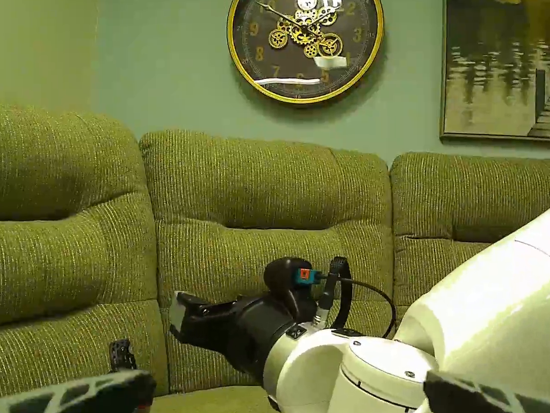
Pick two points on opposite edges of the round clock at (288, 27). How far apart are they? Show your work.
Real size: about 59.4 cm
Edge pixels: (227, 27), (382, 27)
Size in the image = 382 - 227 = 155 px
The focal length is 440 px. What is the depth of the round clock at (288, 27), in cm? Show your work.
Distance from the camera = focal length * real size / size in the image = 440 * 59.4 / 155 = 168.6 cm
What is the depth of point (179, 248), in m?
1.064
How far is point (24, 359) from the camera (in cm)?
71.8
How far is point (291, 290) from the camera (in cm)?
37.2
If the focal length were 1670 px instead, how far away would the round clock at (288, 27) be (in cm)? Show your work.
Distance from the camera = focal length * real size / size in the image = 1670 * 59.4 / 155 = 640.0 cm
